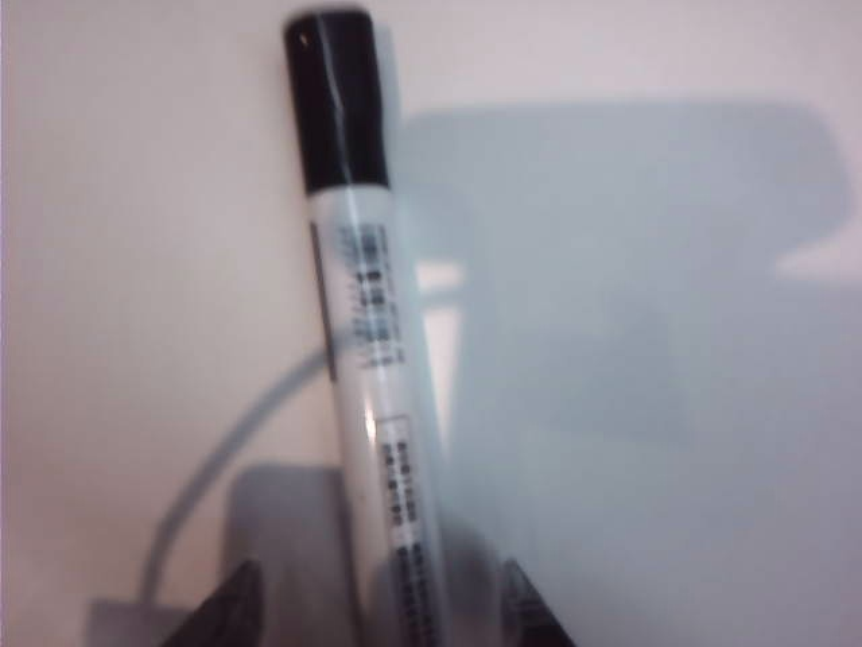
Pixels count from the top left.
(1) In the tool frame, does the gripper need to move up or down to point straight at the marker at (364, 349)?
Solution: In the tool frame, the vertical direction toward the marker at (364, 349) is up.
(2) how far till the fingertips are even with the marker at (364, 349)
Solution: Along the gripper's pointing direction, the marker at (364, 349) lies ahead of the fingertips by 0.019 meters.
